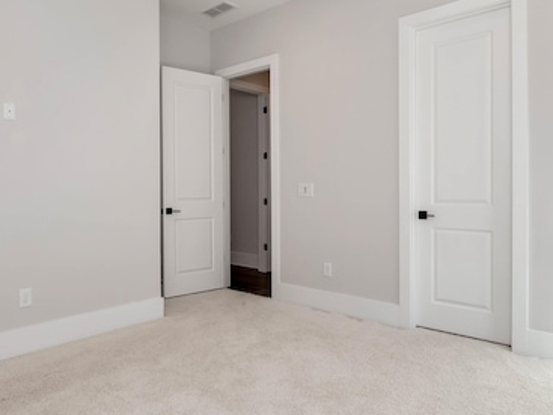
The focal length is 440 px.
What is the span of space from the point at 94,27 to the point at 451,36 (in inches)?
106

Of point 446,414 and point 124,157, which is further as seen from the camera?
point 124,157

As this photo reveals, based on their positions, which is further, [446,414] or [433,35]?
[433,35]

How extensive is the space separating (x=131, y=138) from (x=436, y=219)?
249 centimetres

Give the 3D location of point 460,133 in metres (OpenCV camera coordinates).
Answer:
(1.34, -0.55, 3.25)

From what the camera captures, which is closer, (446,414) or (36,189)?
(446,414)

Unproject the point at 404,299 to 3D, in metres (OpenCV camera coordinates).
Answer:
(0.99, 0.71, 3.49)

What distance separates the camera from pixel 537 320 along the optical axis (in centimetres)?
292

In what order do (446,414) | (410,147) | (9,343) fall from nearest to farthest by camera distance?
(446,414) → (9,343) → (410,147)

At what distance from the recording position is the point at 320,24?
3917mm

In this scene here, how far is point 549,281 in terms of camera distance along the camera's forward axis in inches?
113

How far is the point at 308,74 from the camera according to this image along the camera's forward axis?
4028 mm

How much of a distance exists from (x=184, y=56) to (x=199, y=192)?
148 centimetres

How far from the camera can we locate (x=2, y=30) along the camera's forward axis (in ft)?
8.98

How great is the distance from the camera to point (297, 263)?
13.8 ft

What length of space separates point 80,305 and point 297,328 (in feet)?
5.42

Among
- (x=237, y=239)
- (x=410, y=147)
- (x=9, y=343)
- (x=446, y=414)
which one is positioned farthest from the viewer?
(x=237, y=239)

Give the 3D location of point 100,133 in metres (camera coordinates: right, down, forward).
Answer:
(-1.38, -0.58, 3.31)

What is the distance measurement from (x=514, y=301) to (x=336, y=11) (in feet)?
8.78

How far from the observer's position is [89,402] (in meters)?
2.23

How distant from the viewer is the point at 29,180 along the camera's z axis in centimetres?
292

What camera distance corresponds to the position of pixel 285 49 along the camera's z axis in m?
4.18

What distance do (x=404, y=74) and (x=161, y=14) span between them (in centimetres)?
258
